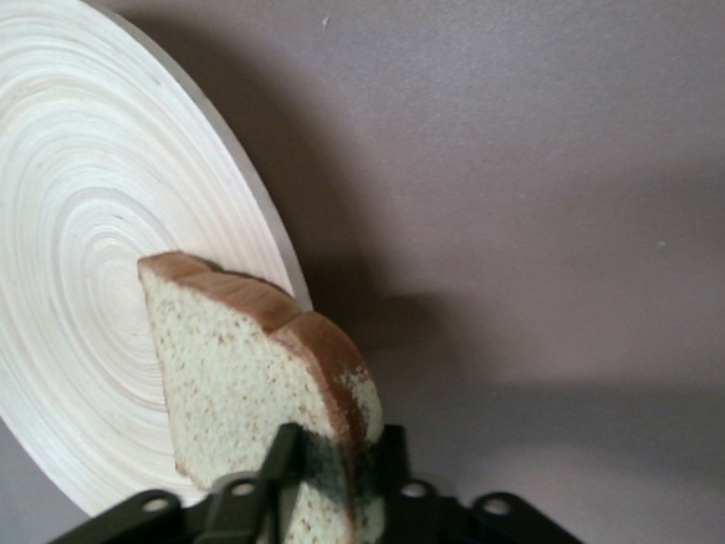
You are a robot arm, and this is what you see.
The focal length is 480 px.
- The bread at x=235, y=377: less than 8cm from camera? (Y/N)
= N
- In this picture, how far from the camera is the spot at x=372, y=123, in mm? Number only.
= 178
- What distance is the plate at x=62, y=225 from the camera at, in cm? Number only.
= 27.7
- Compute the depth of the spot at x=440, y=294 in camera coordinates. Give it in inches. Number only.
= 7.2
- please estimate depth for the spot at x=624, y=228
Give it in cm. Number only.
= 14.6
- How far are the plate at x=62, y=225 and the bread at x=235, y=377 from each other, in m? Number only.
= 0.173
